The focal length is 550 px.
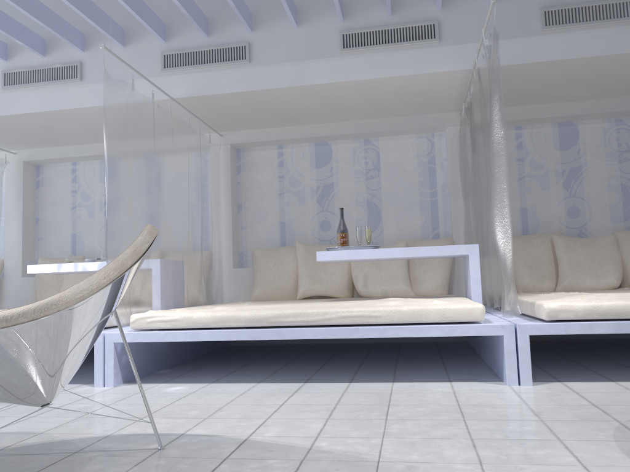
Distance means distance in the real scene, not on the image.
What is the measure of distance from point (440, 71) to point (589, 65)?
105 centimetres

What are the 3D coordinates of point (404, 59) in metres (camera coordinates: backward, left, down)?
(-3.92, -0.64, -1.27)

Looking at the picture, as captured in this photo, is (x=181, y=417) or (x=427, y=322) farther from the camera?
(x=427, y=322)

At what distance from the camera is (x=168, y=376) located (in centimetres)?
334

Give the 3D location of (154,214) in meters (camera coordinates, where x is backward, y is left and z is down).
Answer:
(-3.77, 1.11, -0.15)

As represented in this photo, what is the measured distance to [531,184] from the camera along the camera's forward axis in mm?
4849

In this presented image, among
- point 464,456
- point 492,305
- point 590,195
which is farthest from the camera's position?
point 590,195

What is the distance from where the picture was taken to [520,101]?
460 centimetres

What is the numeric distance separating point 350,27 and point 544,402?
2907 millimetres

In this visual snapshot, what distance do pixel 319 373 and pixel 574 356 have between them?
1.70 m

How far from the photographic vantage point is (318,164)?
5.21 meters

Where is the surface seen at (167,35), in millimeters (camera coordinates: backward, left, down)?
(-4271, 1153, -1572)

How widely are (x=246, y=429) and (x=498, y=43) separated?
2.19 m

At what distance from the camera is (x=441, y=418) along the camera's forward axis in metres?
2.09

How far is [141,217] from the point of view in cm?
354

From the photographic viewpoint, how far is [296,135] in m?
5.06

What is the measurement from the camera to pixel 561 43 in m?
3.74

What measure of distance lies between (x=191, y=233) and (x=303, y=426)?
2.62 metres

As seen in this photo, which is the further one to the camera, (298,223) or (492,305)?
(298,223)

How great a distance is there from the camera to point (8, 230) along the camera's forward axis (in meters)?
5.51

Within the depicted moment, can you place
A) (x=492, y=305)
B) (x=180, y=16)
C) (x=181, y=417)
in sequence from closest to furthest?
(x=181, y=417)
(x=492, y=305)
(x=180, y=16)

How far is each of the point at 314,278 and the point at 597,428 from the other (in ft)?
9.90

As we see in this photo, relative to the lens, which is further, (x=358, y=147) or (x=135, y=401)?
(x=358, y=147)
